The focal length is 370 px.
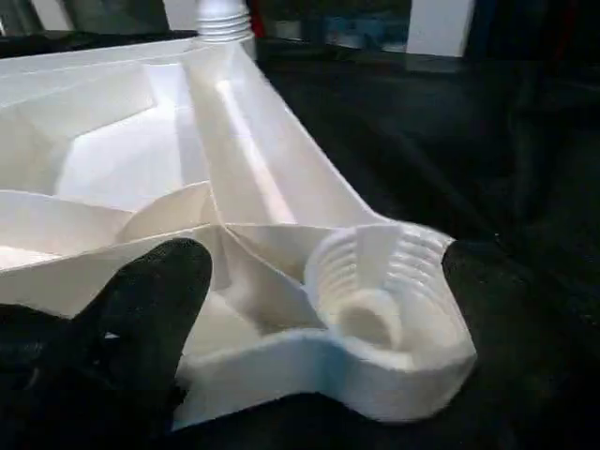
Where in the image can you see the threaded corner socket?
(394, 300)

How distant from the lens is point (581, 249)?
0.637 ft

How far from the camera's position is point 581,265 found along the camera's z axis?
0.606ft

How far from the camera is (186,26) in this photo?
59.1 centimetres

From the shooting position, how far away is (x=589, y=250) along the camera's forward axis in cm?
19.3

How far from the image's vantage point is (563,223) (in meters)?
0.211
